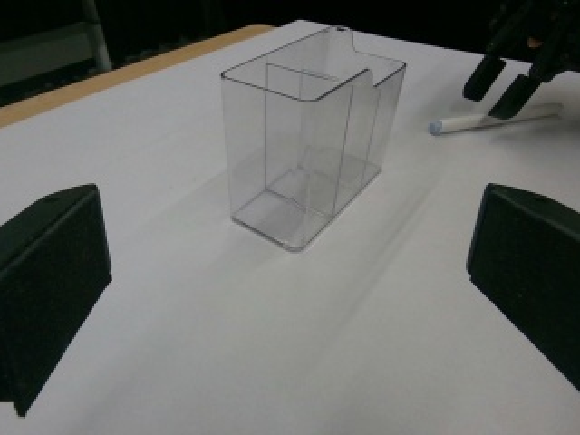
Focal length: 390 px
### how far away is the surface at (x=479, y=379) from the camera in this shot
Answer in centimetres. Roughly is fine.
19

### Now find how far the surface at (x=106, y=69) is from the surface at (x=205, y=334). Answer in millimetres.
2005

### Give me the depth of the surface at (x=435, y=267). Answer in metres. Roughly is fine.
0.25

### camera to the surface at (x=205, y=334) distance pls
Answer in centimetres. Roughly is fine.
21

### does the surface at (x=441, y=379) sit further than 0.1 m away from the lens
yep

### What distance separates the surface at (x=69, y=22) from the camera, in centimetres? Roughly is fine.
175

